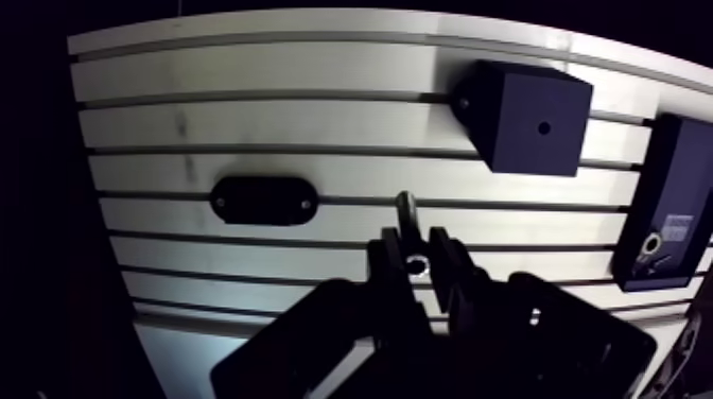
1. Suppose the dark block at pixel (x=518, y=103) gets bumped leftward in the photo. Does that move it toward the centre?
yes
2. Should the camera swing right or left to bring the dark block at pixel (x=518, y=103) toward the centre of the view?
right
